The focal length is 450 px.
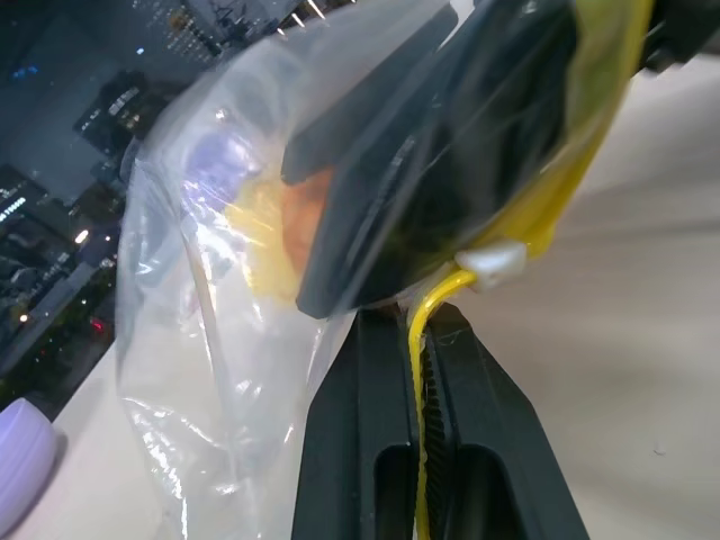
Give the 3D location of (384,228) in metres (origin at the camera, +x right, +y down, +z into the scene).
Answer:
(0.004, -0.007, 0.072)

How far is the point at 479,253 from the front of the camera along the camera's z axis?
3.00 inches

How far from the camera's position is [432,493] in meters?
0.066

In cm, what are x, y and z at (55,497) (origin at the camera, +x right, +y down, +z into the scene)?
(-23.1, 17.3, 33.9)

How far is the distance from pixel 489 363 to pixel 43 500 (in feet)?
1.396

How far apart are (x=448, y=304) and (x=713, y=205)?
0.110 meters

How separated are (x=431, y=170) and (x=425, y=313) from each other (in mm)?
25

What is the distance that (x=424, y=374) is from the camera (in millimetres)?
73

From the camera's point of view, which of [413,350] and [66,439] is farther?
[66,439]

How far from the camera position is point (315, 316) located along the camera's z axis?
0.090 m

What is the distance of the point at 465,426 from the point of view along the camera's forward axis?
0.060 metres

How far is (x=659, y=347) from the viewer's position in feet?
0.396

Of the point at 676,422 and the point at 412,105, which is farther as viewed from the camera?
the point at 676,422

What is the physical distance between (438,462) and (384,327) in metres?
0.023

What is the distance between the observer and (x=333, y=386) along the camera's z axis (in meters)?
0.069

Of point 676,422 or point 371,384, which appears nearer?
point 371,384

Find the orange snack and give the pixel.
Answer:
[307,219]

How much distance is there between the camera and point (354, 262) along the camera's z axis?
0.253ft
